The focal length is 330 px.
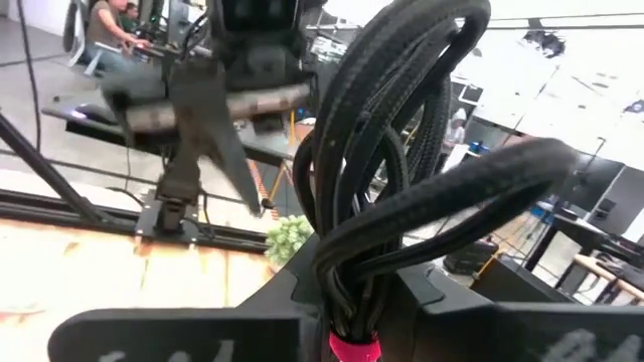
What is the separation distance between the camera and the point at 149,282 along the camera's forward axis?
22.78 inches

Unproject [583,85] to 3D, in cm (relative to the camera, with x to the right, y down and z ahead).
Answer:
(325.3, -120.0, 397.1)

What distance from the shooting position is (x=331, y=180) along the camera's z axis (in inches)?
3.12

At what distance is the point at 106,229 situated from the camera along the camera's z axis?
2.151ft

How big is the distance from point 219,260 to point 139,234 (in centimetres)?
17.1

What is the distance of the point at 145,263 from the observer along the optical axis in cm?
61.7

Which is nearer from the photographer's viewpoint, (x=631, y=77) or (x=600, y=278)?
(x=600, y=278)

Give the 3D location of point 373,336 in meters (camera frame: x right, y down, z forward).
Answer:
(0.015, 0.044, 0.092)

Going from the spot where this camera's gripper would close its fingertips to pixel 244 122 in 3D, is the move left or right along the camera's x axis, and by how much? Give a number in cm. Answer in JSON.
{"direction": "left", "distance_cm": 6.2}

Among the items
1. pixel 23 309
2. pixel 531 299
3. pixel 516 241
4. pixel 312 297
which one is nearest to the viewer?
pixel 312 297

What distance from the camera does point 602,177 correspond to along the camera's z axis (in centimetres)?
250.6

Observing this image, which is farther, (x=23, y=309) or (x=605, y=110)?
(x=605, y=110)

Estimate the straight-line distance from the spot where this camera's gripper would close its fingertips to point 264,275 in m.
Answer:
0.655

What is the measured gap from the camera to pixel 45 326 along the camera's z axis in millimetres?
439

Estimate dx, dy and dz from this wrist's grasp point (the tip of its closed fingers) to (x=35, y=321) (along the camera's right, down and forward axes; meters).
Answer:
(-0.399, 0.171, 0.332)

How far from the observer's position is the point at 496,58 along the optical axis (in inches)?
170.89

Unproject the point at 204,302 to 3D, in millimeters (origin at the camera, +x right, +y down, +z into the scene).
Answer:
(-208, 216, 586)

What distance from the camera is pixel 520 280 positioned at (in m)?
2.148

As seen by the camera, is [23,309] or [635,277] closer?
[23,309]

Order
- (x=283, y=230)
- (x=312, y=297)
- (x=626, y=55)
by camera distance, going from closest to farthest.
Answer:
1. (x=312, y=297)
2. (x=283, y=230)
3. (x=626, y=55)

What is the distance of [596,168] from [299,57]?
3148 mm

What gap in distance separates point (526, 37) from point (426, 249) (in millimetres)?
5245

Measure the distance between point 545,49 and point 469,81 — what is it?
94.1 centimetres

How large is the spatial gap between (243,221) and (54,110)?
0.676 meters

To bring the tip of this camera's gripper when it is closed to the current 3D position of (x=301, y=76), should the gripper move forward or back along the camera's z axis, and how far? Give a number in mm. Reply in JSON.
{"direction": "forward", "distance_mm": 105}

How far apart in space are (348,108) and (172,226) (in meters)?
0.723

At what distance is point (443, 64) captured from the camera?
0.078 m
